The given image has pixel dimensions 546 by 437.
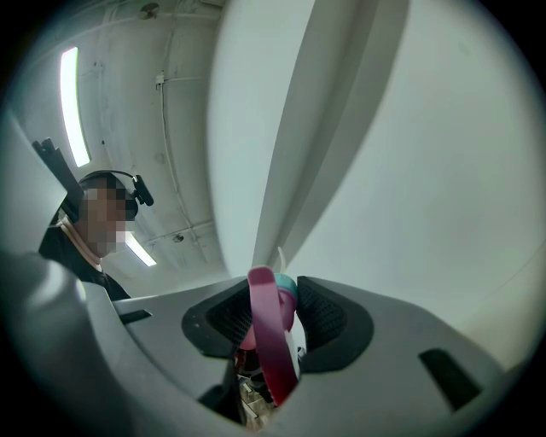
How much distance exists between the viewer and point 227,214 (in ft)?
3.53

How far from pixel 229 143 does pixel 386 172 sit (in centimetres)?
74.0

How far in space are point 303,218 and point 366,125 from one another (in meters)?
0.41

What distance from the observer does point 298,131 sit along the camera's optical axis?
1.128ft

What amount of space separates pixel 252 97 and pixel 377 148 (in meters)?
0.44

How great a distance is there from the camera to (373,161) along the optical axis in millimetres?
280

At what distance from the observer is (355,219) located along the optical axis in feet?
1.20

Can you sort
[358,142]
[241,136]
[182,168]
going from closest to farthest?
[358,142], [241,136], [182,168]

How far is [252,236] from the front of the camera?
65.5 cm

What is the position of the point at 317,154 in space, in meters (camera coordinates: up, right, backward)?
(0.216, 0.147, -0.418)

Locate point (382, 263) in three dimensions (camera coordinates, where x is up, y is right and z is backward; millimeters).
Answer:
(-146, 324, -312)

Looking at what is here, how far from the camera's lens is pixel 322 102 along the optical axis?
30.9 cm

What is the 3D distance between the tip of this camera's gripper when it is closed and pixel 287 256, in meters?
0.69

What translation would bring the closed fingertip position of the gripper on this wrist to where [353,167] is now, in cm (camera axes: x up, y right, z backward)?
(19.2, 23.4, -22.5)

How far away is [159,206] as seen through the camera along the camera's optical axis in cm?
183.4

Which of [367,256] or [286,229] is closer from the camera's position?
[367,256]

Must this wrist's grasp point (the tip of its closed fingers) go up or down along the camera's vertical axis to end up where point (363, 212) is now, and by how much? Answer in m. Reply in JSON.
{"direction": "up", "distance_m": 0.060}

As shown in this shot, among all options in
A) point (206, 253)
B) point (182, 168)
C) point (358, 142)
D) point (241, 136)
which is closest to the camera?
point (358, 142)

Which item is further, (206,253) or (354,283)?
(206,253)

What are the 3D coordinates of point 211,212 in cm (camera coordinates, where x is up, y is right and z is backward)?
(5.7, -120.7, -224.3)

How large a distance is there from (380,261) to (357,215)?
0.16 m

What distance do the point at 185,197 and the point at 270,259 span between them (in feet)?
5.92

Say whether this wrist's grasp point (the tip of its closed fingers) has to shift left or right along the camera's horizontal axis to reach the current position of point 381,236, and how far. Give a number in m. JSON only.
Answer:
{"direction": "right", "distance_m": 0.309}

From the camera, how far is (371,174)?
294 mm

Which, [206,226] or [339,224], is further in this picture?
[206,226]

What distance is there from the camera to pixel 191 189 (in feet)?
5.98

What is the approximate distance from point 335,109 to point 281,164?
24.9 cm
